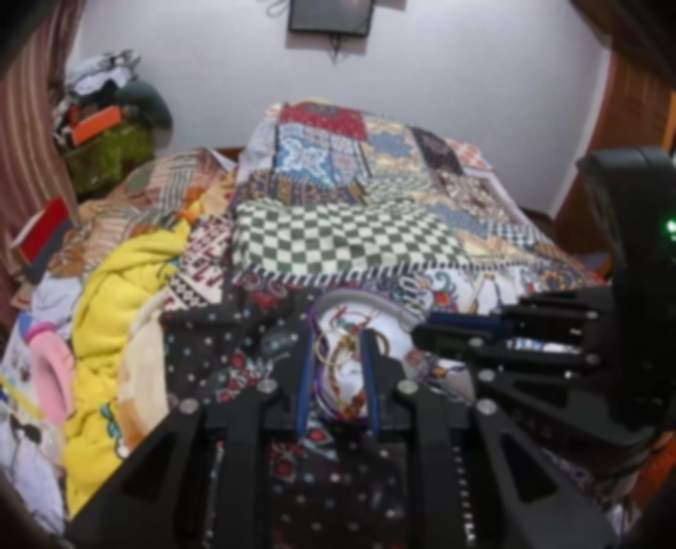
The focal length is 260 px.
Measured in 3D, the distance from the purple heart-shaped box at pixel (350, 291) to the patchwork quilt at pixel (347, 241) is 80 mm.
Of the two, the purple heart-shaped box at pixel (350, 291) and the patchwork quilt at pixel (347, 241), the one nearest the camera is the purple heart-shaped box.
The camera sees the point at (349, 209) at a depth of 315 mm.
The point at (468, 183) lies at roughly 624 mm from the camera.
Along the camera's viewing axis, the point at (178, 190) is 697 mm out.
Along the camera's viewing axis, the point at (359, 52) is 981 mm out.
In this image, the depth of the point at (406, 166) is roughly 590 mm.
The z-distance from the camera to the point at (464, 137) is 1351 mm.
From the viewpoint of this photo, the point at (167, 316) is 191 mm away.
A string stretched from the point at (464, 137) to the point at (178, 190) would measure 1586 mm.
